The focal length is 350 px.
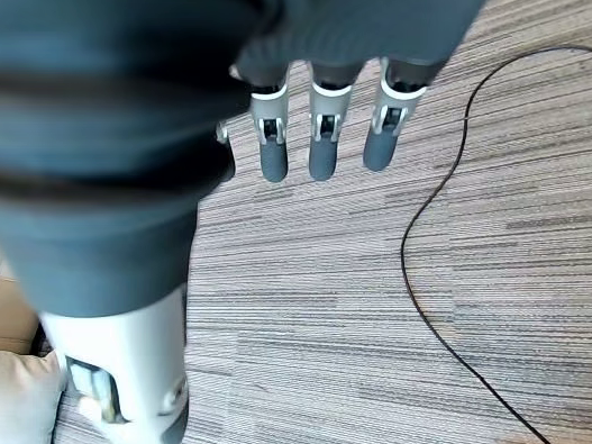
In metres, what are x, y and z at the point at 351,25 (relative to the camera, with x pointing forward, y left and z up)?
(0.068, -0.010, 0.035)

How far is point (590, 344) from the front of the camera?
1.749ft

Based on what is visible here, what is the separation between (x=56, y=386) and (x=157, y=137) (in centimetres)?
127.3

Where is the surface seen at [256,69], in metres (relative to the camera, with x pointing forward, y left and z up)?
(0.110, 0.012, 0.046)

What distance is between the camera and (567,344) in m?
0.542

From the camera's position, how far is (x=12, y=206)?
0.040 metres

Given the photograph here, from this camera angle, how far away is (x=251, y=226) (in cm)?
87.1

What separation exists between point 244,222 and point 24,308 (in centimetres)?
86.7

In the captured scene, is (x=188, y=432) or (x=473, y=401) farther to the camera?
(x=188, y=432)

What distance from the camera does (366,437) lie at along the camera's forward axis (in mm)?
610

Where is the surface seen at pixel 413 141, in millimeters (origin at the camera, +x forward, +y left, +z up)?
(751, -231, 159)

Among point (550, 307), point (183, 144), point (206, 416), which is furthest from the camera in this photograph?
point (206, 416)

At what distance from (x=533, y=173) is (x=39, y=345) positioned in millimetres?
1448

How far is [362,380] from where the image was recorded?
645 mm

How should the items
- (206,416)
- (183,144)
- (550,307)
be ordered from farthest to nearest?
1. (206,416)
2. (550,307)
3. (183,144)

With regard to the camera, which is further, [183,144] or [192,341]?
[192,341]

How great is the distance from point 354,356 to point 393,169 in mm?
378

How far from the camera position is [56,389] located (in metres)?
0.970

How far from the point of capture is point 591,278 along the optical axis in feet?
1.829

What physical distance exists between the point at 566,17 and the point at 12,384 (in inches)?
60.07

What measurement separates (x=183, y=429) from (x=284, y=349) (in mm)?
701

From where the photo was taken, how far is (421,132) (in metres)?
0.748

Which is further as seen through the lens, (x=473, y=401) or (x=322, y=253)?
(x=322, y=253)
